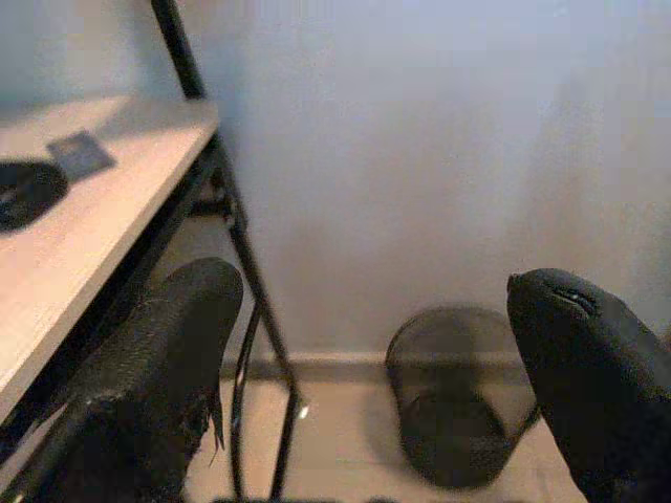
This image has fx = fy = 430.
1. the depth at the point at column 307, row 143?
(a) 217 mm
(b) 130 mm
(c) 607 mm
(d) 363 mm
(c)
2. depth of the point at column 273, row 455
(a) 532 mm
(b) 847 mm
(b)
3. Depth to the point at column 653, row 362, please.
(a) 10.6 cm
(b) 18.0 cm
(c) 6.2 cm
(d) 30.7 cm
(c)
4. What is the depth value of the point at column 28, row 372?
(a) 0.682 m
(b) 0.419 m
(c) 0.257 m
(c)
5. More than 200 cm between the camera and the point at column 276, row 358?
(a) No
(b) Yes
(a)
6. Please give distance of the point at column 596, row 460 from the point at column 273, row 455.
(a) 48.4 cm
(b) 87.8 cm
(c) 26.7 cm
(b)
